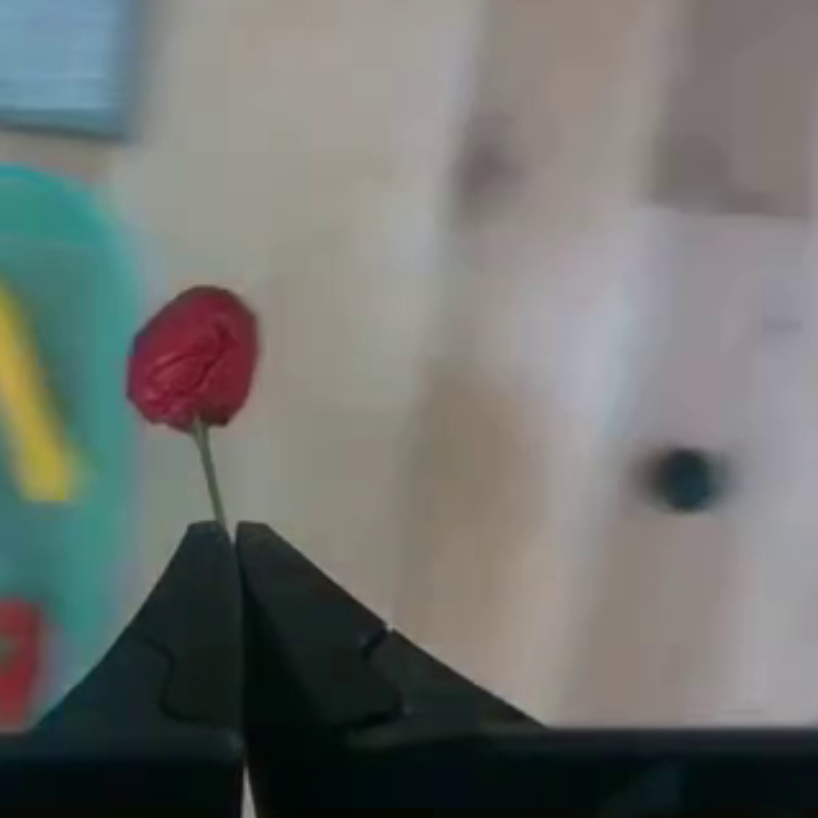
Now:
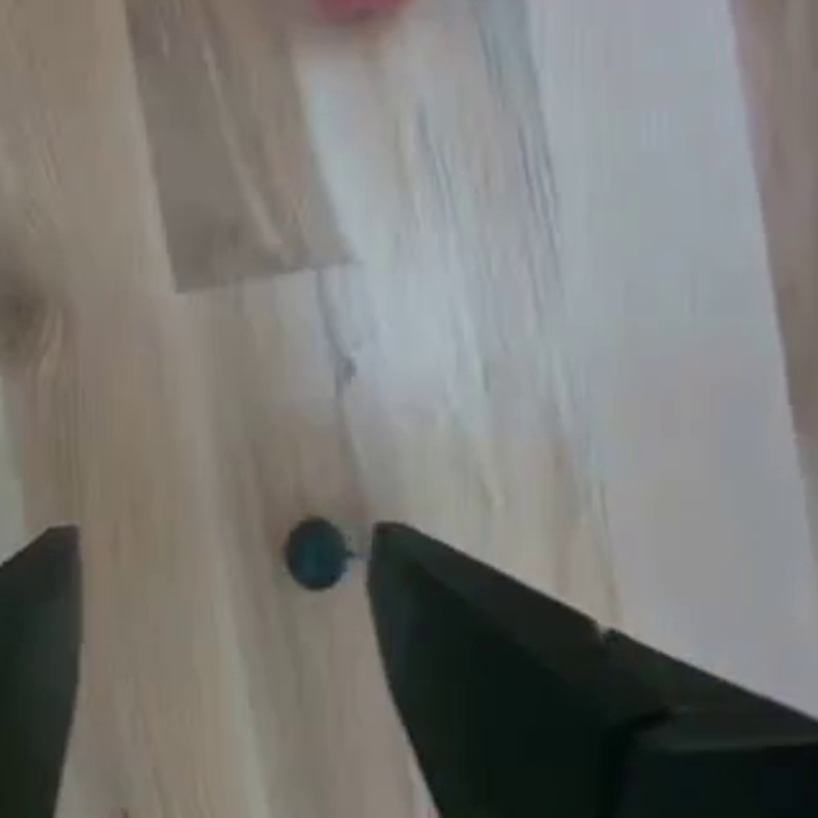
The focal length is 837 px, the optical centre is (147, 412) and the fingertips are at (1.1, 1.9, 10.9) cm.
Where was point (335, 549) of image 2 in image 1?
[712, 482]
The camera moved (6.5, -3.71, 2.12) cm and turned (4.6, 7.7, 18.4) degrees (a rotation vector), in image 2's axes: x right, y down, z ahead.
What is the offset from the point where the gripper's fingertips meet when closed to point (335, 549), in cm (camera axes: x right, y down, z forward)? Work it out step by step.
Same point in image 1: (712, 482)
Lens distortion: small
Corrected for the turn = (712, 482) rotated by (-4.6, -7.7, -18.4) degrees = (567, 389)
Parallax in x = 567 - 335 = 232 px
Pixels from centre = 567 - 147 = 420 px
Depth = (focal length * move right - pixels from centre * move ahead) / parallax = (837 * 6.5 - 420 * 2.12) / 232 = (5440.5 - 890.4) / 232 = 4550.1 / 232 = 19.6 cm
Right of the camera = (x - centre x) * depth / focal length = (335 - 147) * 19.6 / 837 = 4.4 cm
Down from the camera = (y - centre y) * depth / focal length = (549 - 412) * 19.6 / 837 = 3.2 cm
From the fingertips = (right, down, depth) - fingertips = (4.4, 3.2, 19.6) - (1.1, 1.9, 10.9) = (3.3, 1.3, 8.7) cm
Is that point where the fingertips would close? no
